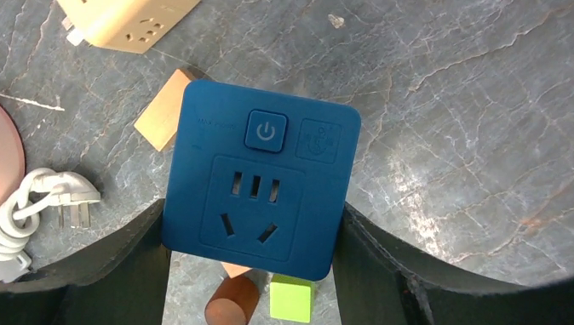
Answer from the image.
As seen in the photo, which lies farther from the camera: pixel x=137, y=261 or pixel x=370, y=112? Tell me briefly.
pixel x=370, y=112
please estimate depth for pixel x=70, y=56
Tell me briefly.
Looks like 0.247m.
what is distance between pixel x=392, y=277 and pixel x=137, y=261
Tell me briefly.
Somewhere around 0.064m.
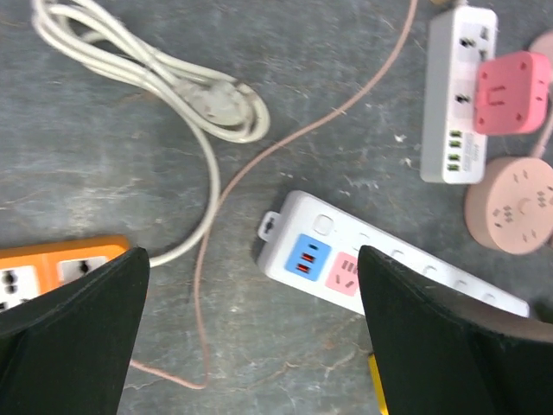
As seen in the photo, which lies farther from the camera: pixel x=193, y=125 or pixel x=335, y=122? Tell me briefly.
pixel x=335, y=122
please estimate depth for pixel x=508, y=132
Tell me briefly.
Looks like 0.323m.
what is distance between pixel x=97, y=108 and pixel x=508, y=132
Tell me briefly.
Somewhere around 0.337m.
